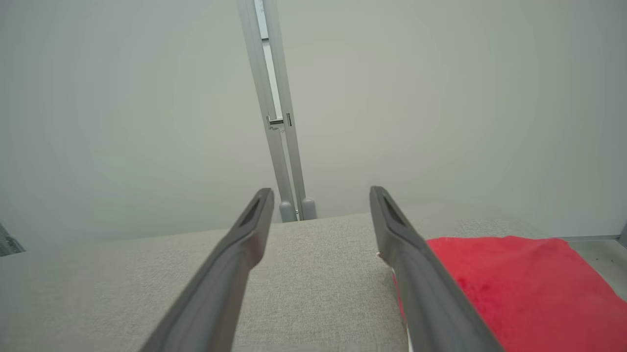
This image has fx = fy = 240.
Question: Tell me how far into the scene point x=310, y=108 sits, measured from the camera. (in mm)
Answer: 629 mm

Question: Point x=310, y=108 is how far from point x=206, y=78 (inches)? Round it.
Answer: 10 in

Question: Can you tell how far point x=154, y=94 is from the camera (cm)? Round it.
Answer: 60 cm

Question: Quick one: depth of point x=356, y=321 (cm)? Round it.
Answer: 24 cm

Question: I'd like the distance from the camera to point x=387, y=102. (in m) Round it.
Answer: 0.62 m

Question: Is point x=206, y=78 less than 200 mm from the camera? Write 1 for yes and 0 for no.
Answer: 0

